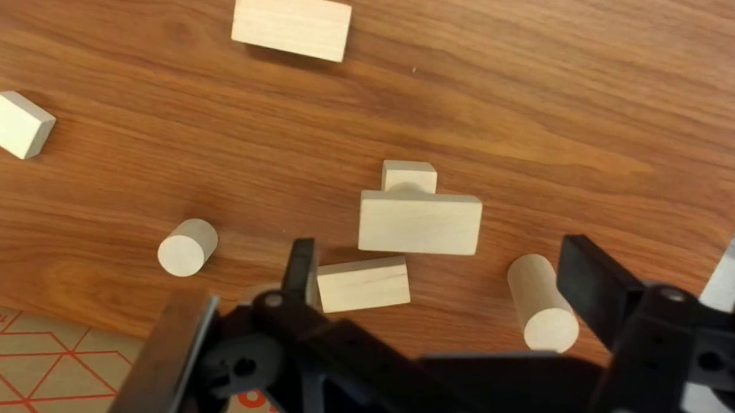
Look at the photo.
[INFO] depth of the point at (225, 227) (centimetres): 31.5
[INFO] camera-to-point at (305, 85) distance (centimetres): 28.3
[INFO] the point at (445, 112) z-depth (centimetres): 28.8
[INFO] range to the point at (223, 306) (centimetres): 33.6
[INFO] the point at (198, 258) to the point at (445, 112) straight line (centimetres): 18.5
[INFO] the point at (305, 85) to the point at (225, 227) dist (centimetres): 11.4
